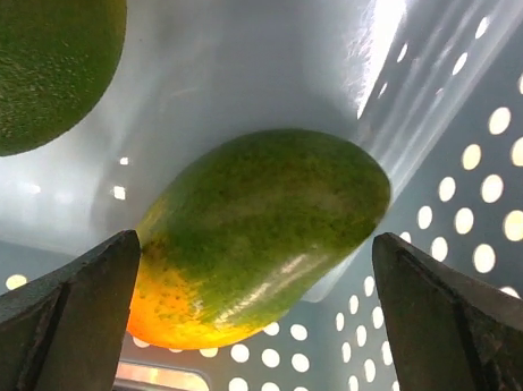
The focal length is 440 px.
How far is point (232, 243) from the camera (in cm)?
14.1
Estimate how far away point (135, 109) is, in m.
0.161
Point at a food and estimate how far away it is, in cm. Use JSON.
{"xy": [269, 210], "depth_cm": 13.9}
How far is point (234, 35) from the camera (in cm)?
14.2
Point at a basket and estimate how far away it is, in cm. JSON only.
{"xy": [441, 42], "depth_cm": 14.4}
